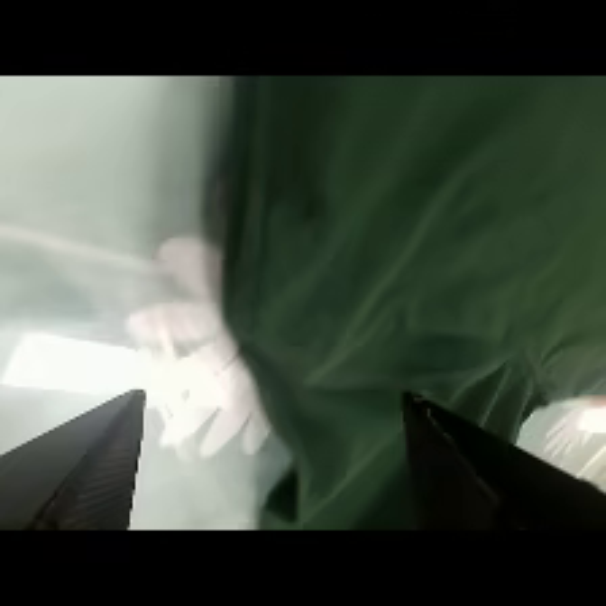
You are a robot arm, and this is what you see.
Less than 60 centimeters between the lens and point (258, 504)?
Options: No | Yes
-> Yes
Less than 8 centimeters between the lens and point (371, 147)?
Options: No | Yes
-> No
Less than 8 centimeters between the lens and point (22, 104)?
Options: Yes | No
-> No
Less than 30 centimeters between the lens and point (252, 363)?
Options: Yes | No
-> Yes
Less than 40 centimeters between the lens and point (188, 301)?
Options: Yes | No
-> Yes
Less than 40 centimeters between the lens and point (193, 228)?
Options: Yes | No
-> Yes
